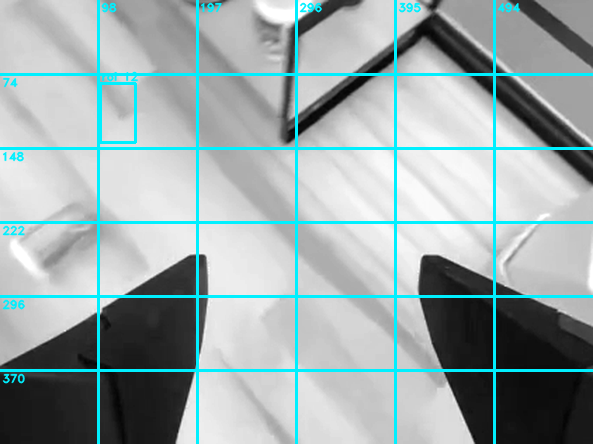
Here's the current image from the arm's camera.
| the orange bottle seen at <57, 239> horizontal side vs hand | left |
